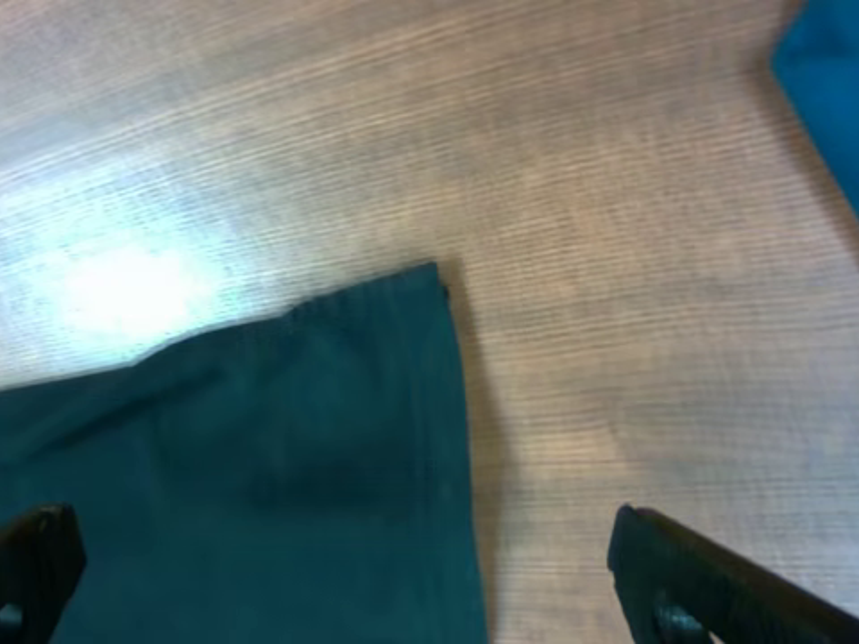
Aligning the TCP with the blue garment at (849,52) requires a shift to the right.
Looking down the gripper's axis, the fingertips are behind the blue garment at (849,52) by 0.084 meters.
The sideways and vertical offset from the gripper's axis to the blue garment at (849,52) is 0.123 meters right and 0.072 meters up.
